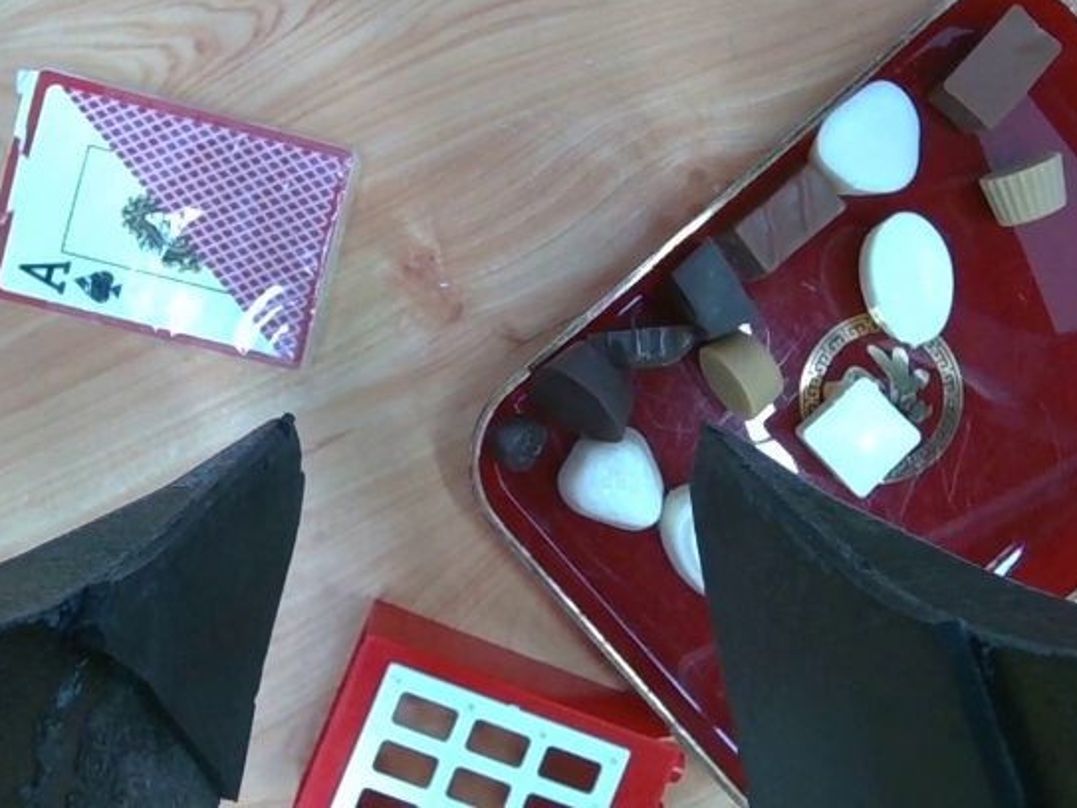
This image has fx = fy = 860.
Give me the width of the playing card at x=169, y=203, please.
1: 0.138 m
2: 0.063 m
2
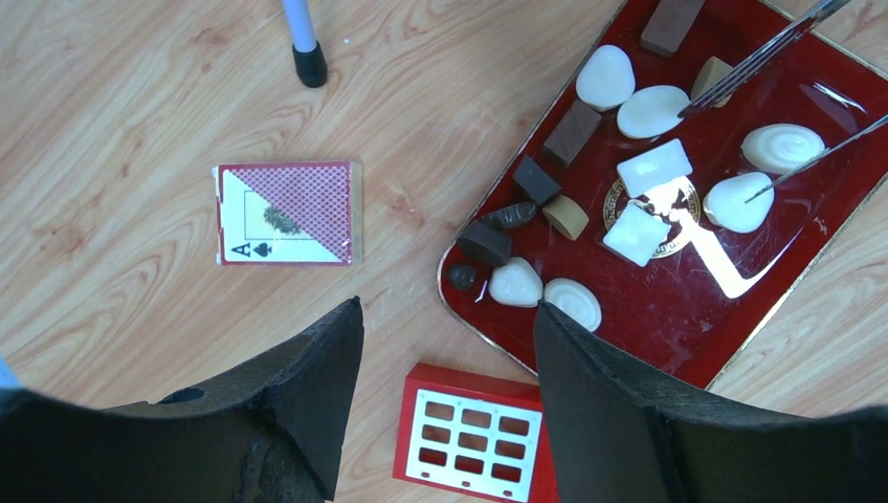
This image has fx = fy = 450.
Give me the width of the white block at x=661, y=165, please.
0.019 m
